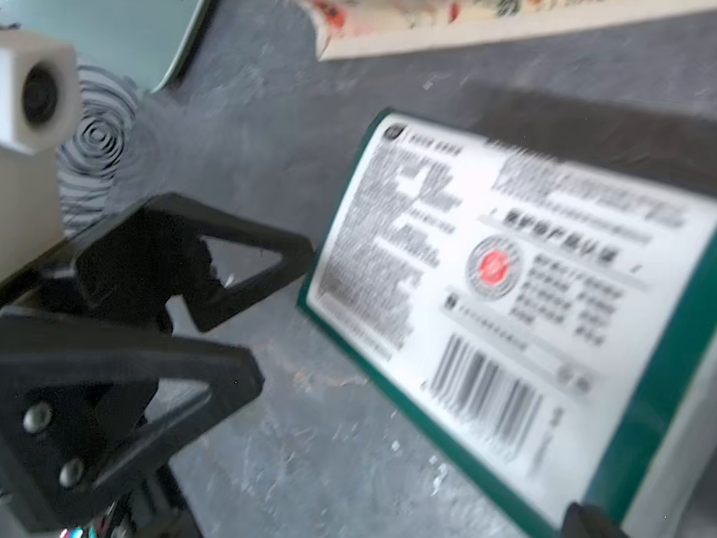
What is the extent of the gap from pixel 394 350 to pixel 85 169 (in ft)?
2.201

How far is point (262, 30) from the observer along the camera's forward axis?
1.379 feet

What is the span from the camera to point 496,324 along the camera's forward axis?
0.133 m

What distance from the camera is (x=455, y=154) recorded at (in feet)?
0.516

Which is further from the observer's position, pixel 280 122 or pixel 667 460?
pixel 280 122

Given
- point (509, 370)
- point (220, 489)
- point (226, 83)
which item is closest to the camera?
point (509, 370)

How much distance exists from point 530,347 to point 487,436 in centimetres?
2.5

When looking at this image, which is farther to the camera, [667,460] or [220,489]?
[220,489]

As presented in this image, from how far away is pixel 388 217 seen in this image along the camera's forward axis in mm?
173

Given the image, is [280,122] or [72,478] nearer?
[72,478]

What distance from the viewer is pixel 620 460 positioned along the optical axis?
106 millimetres

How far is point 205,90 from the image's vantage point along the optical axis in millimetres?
481

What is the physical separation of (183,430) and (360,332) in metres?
0.063

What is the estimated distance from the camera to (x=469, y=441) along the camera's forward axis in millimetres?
133

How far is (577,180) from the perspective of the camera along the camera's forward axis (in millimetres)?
125

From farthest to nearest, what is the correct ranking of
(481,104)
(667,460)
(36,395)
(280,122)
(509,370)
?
1. (280,122)
2. (481,104)
3. (36,395)
4. (509,370)
5. (667,460)

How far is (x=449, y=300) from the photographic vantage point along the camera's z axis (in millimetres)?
146

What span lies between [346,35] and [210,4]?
288 mm

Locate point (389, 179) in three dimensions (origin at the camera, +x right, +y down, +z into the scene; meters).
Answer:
(0.012, -0.031, 0.177)

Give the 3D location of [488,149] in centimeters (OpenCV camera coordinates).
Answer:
(4.1, -3.5, 14.8)

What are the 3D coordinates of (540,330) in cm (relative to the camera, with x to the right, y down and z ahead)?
(4.7, 1.5, 12.3)

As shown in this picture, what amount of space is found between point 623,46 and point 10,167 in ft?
0.755
